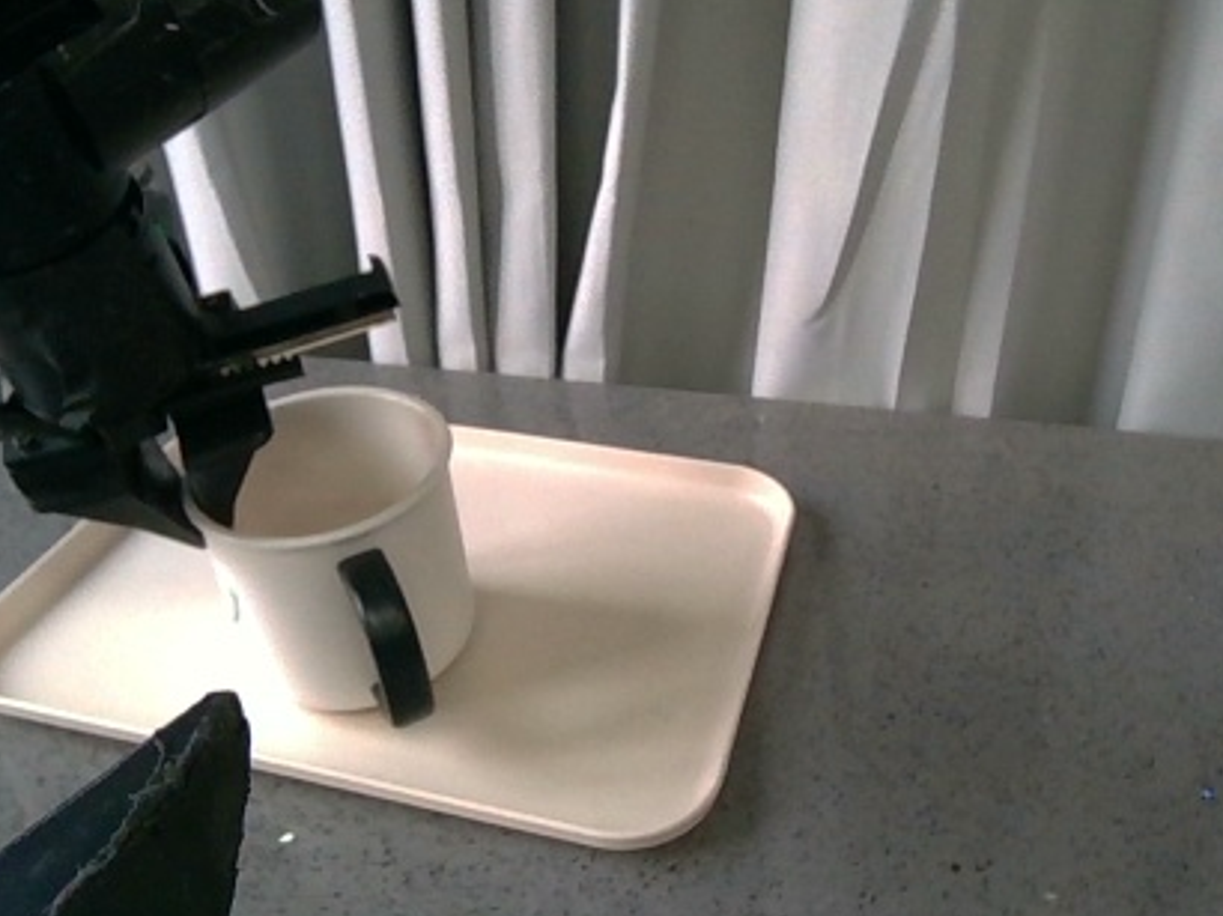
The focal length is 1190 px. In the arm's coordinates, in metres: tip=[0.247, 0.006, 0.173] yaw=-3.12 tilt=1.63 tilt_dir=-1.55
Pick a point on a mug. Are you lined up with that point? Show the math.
Mug: at (323, 562)
Where the gripper would land if lowered straight down: below the image
Offset right in the image: about -0.114 m
Offset up in the image: about 0.244 m
Image right, in the arm's axes = (cos(yaw), sin(yaw)) = (cos(-3.12), sin(-3.12)) = (-1.000, -0.022)
Image up, in the arm's axes = (-sin(yaw), cos(yaw)) = (0.022, -1.000)
Move = offset right * image right + offset up * image up = -0.114 * (-1.000, -0.022) + 0.244 * (0.022, -1.000) = (0.119, -0.241) m
Goal = tip + move = (0.247, 0.006) + (0.119, -0.241) = (0.366, -0.235) m
Length of the move = sqrt(0.119^2 + (-0.241)^2) = 0.269 m
Lined up (within 0.02 m)? 0.269 >= 0.02, so no
